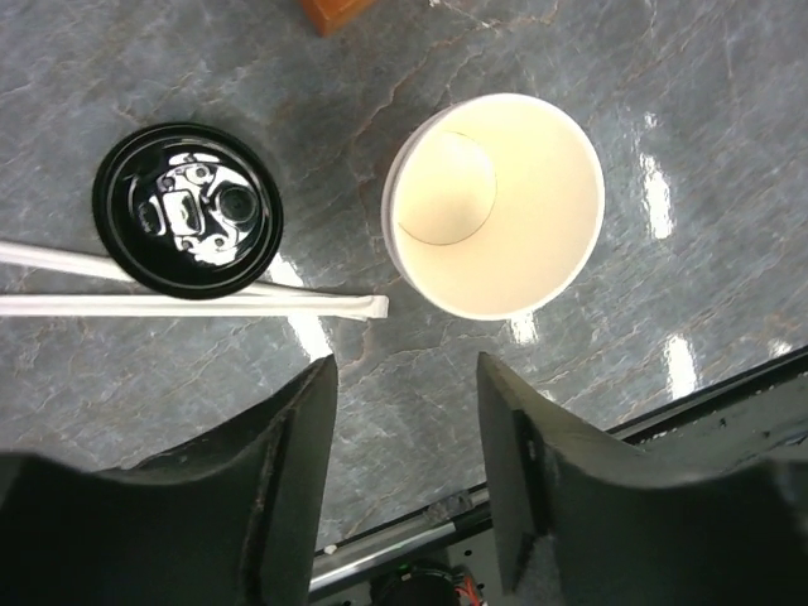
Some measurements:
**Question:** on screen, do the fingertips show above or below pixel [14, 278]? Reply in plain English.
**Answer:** The fingertips appear below pixel [14, 278] in the 2D image.

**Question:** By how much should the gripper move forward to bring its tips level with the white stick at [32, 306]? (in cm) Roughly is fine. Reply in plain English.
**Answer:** Counting only the direction the gripper points, the white stick at [32, 306] is ahead of the jaw tips by 9 centimeters.

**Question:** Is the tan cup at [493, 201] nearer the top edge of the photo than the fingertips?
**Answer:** Yes.

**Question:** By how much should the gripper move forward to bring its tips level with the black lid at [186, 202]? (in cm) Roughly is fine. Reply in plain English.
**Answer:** Counting only the direction the gripper points, the black lid at [186, 202] is ahead of the jaw tips by 13 centimeters.

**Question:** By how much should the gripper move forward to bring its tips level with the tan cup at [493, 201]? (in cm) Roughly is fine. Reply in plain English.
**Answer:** Counting only the direction the gripper points, the tan cup at [493, 201] is ahead of the jaw tips by 15 centimeters.

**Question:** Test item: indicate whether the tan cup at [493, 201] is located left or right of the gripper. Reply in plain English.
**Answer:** With respect to the fingers, the tan cup at [493, 201] is located on the right.

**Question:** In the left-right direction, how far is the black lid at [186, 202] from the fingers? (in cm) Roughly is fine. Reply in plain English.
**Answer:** Laterally, the black lid at [186, 202] lies away from the gripper tips by 12 centimeters to the left.

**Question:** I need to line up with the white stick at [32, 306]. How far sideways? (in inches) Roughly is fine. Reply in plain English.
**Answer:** I need to move sideways to line up with the white stick at [32, 306], and the move is 8 inches to the left.

